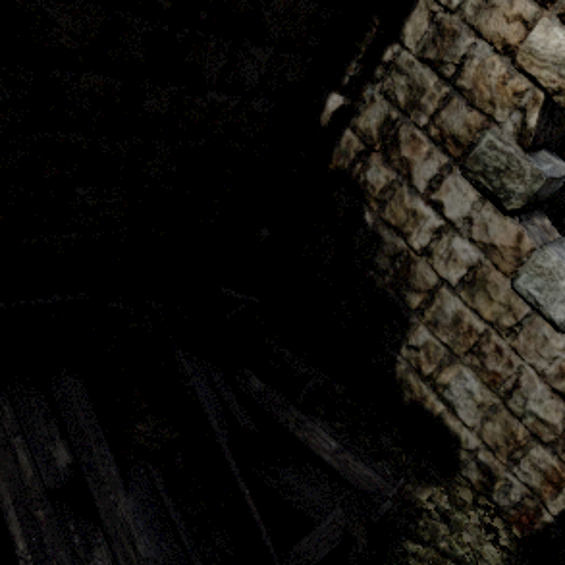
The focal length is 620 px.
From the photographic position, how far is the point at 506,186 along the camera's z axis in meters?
5.20

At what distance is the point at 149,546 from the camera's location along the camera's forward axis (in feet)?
13.0

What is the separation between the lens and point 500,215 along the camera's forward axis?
5.33 m

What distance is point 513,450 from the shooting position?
220 inches

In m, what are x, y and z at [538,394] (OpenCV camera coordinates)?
(2.35, 1.03, 5.32)

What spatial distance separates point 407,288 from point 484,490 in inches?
86.2

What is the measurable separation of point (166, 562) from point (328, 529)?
1227mm

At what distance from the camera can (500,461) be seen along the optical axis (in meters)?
5.70

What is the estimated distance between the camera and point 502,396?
5.57 meters

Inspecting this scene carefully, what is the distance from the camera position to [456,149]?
5534 millimetres

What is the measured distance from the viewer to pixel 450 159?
5.58 metres

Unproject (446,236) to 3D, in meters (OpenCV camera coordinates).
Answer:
(1.57, -0.44, 5.73)

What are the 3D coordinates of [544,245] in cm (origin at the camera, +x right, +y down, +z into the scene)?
(230, -32, 514)

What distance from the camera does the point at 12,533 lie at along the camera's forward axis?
3751 mm
